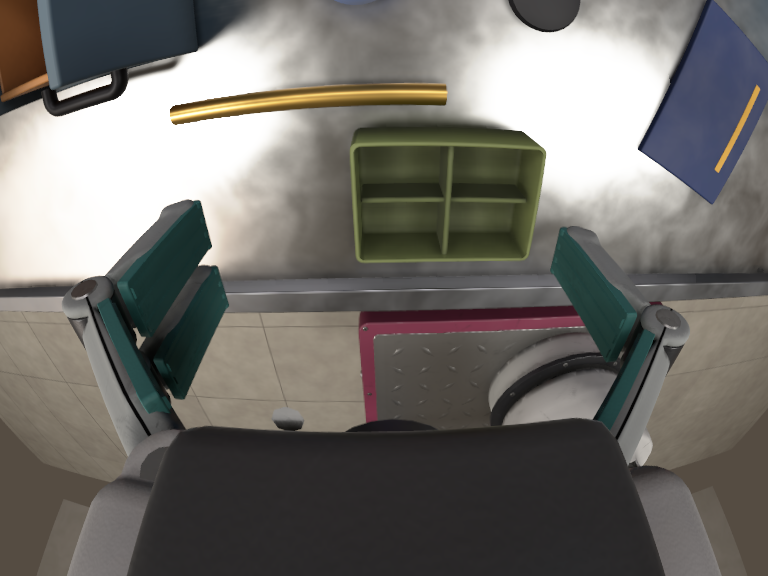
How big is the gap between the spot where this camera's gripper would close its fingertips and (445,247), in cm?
16.0

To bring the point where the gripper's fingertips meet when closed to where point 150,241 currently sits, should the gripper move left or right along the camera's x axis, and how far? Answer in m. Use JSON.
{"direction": "left", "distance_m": 0.064}

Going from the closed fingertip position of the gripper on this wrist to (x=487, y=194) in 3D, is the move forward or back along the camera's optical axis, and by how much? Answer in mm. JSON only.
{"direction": "forward", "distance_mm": 142}

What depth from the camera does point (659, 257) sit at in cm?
33.8

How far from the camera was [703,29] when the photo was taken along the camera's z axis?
0.646ft

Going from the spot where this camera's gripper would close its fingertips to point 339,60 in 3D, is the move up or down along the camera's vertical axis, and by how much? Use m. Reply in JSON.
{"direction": "up", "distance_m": 0.144}

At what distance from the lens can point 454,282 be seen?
1.119ft

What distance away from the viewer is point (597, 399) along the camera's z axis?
1.030ft

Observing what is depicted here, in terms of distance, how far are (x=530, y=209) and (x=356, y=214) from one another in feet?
0.410

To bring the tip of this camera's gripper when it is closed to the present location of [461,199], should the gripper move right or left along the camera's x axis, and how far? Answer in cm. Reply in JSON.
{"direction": "right", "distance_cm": 5.4}

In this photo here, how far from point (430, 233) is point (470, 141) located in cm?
9.6

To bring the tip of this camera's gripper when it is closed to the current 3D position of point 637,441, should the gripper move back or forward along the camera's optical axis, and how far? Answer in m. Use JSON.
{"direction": "back", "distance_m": 0.067}

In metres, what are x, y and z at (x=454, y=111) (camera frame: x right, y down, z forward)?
(0.051, -0.127, 0.264)

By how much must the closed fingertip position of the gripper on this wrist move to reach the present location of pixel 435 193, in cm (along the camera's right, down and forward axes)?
(3.6, -5.4, 14.2)

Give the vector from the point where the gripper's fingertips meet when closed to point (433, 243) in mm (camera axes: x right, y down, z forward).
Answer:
(38, -22, 172)

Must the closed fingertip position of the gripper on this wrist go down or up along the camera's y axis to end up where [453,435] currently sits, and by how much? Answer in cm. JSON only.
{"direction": "down", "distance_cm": 2.2}

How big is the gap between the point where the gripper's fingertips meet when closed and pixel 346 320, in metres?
1.451

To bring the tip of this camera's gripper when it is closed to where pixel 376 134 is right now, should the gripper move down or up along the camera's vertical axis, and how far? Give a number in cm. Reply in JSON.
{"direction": "up", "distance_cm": 8.9}

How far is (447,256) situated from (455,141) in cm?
8.7

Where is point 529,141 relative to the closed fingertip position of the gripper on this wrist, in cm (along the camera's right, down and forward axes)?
(9.8, -8.6, 11.2)
